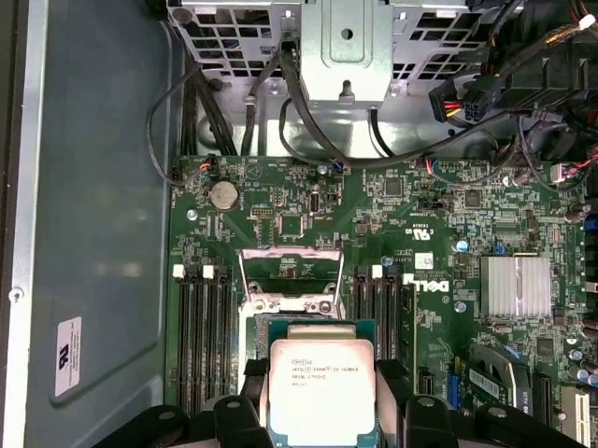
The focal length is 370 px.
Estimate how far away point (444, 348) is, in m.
0.26
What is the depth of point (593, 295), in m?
0.26
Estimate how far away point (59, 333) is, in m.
0.15
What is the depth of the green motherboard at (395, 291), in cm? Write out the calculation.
Real size ≈ 29.9 cm
Endpoints: (169, 283), (584, 298)
Size in the image = √((584 − 169)² + (298 − 283)²) = 415 px
Distance from the camera = focal length × real size ÷ size in the image = 370 × 29.9 ÷ 415 = 26.7 cm
